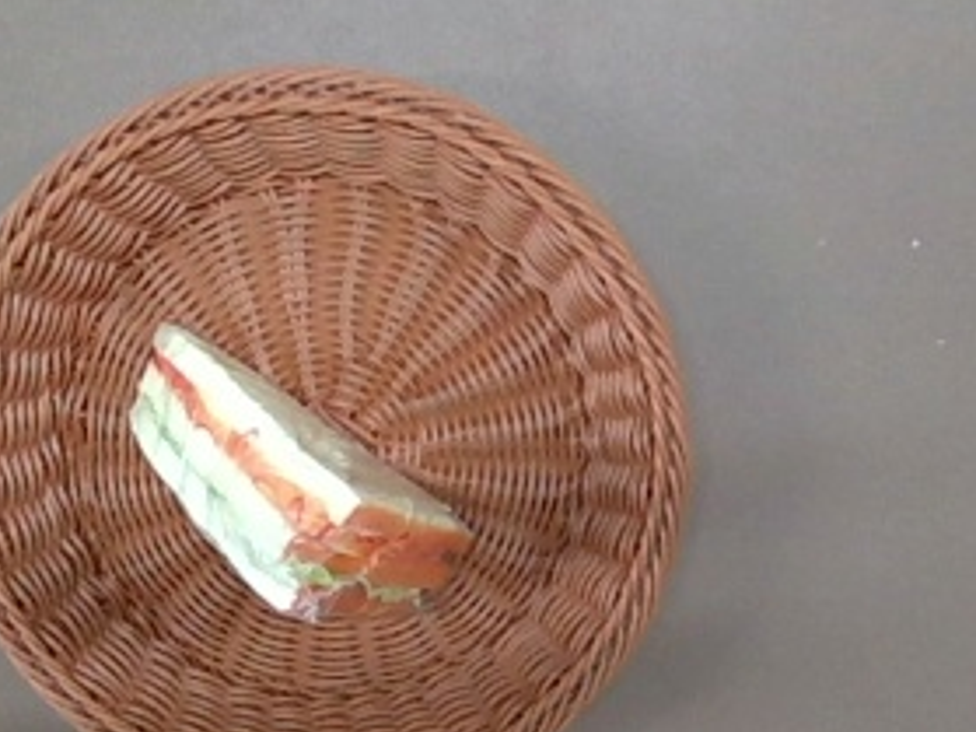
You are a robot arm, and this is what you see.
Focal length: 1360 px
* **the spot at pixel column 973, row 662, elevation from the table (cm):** 0.0
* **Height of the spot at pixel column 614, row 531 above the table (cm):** 4.1
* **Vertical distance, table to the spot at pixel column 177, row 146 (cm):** 4.5
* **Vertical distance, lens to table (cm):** 57.9
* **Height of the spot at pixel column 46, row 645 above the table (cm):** 5.2
